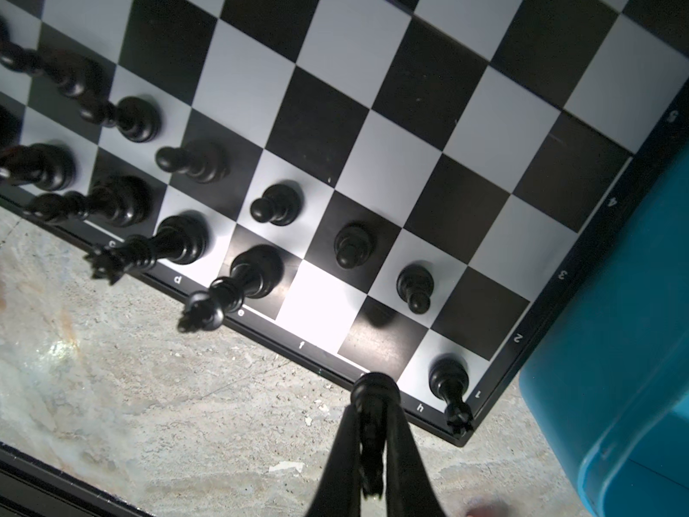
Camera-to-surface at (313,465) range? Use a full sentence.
The surface at (313,465) has a depth from the camera of 0.178 meters.

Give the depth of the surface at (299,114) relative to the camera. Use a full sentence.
The distance between the lens and the surface at (299,114) is 0.114 meters.

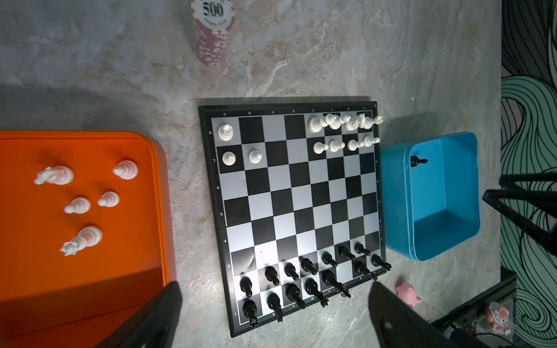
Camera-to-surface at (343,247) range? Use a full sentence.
The surface at (343,247) has a depth from the camera of 0.315 meters.

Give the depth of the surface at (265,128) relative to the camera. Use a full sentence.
The distance between the lens and the surface at (265,128) is 0.260 meters.

